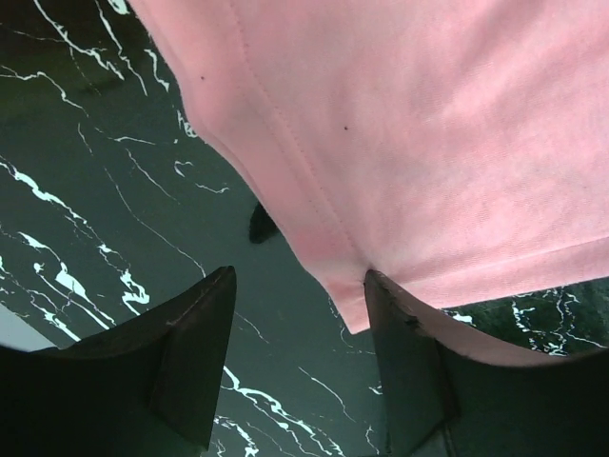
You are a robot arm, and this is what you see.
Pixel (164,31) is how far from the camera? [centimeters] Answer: 11.6 centimeters
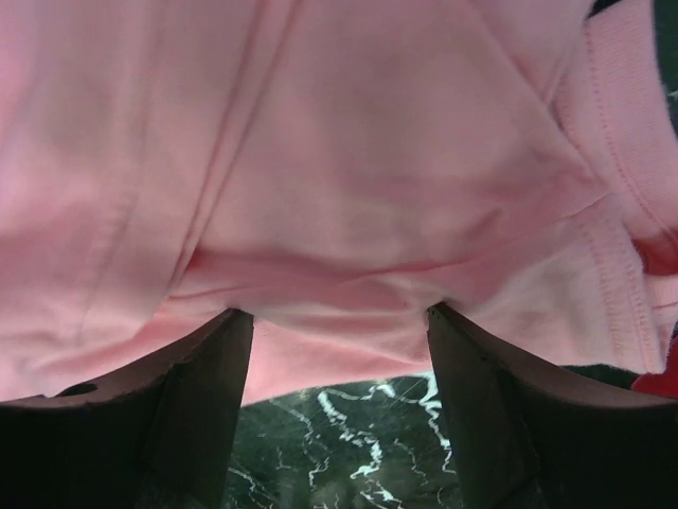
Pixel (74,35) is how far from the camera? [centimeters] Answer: 10.1 centimeters
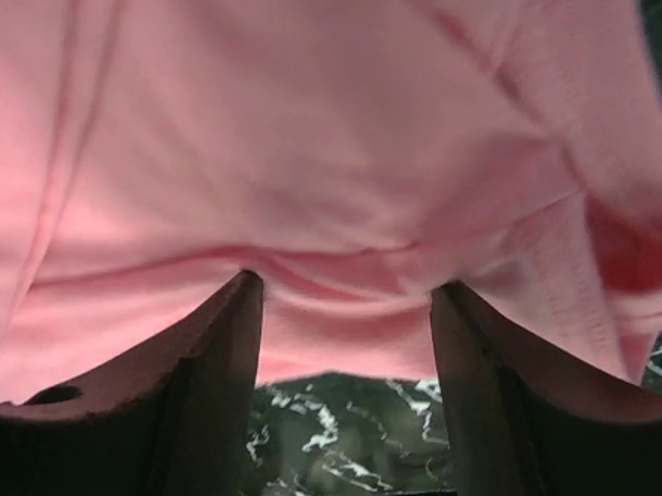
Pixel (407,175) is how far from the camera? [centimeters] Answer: 12.2 centimeters
